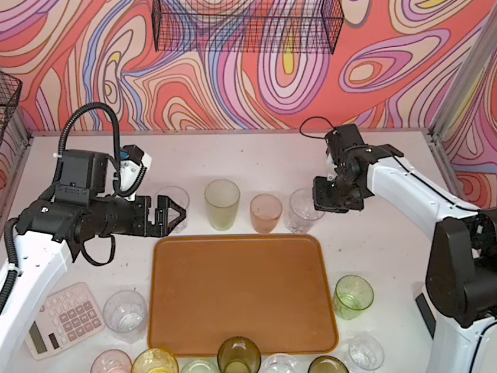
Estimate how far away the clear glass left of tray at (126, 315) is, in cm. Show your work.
Edges: (109, 332), (143, 298)
Physical size ≈ 9.7 cm
Size in pixels = sqrt((143 - 109)^2 + (332 - 298)^2) = 48 px
Focal length ≈ 430 px
Depth = focal length * physical size / size in pixels = 430 * 9.7 / 48 = 86.9 cm
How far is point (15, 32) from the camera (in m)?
1.018
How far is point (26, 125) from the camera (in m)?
1.242
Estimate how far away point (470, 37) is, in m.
1.048
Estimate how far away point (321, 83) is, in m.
1.154
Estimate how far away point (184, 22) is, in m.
1.025
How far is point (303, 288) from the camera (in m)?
0.937
